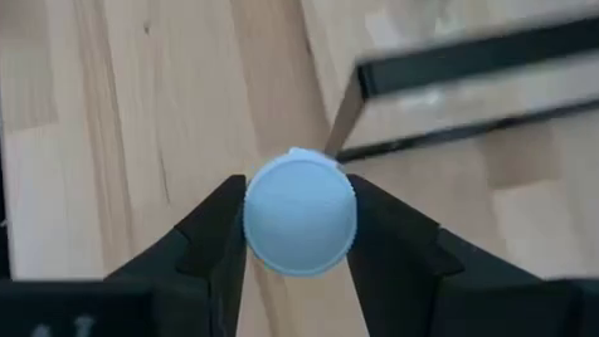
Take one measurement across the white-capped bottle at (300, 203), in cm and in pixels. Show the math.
Actual size ≈ 2.7 cm
Opposite edges: (300, 147), (300, 276)
Apparent size = 276 − 147 = 129 px
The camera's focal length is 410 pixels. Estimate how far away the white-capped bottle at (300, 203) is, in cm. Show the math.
Distance = focal length × actual size ÷ apparent size = 410 × 2.7 ÷ 129 = 8.6 cm
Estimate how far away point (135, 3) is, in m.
0.30
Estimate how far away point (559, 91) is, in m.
0.22
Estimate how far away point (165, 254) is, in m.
0.06
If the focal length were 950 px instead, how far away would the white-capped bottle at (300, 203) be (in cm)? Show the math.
Distance = focal length × actual size ÷ apparent size = 950 × 2.7 ÷ 129 = 19.9 cm
